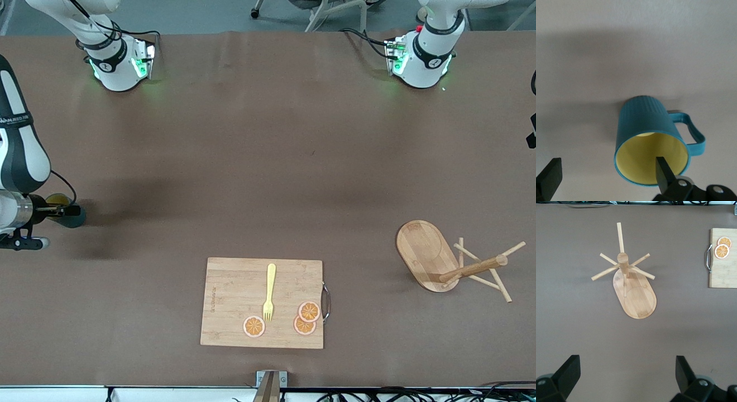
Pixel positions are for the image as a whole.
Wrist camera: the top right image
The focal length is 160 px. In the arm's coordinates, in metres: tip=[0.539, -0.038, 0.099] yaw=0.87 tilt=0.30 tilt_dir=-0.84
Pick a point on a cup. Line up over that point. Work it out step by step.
Cup: pixel (652, 142)
Spot straight below the gripper: (614, 113)
Offset right in the picture ≈ 0.059 m
Offset up in the picture ≈ -0.040 m
Picture right, in the arm's axes = (cos(yaw), sin(yaw)) = (cos(0.87), sin(0.87)) = (0.645, 0.764)
Picture up, in the arm's axes = (-sin(yaw), cos(yaw)) = (-0.764, 0.645)
Move = offset right * picture right + offset up * picture up = 0.059 * (0.645, 0.764) + (-0.040) * (-0.764, 0.645) = (0.069, 0.019) m
Target = tip + move = (0.539, -0.038) + (0.069, 0.019) = (0.608, -0.019) m
Length of the move = sqrt(0.069^2 + 0.019^2) = 0.072 m
Lined up before the move (within 0.02 m)? 0.072 >= 0.02, so no
